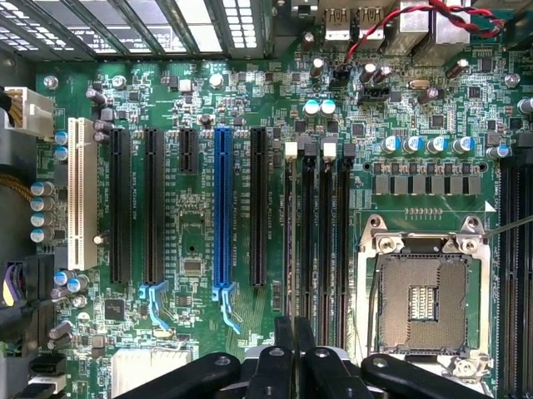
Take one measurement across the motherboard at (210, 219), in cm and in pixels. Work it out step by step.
True span ≈ 26.8 cm
Opposite edges: (39, 220), (500, 218)
Span in the image = √((500 - 39)² + (220 - 218)²) = 461 px
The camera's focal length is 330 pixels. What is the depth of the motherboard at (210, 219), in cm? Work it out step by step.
Depth = focal length · true span / span in the image = 330 · 26.8 / 461 = 19.2 cm
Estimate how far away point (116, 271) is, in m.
0.189
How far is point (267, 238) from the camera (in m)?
0.194
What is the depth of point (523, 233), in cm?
18.6
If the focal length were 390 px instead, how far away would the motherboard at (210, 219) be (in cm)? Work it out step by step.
Depth = focal length · true span / span in the image = 390 · 26.8 / 461 = 22.7 cm
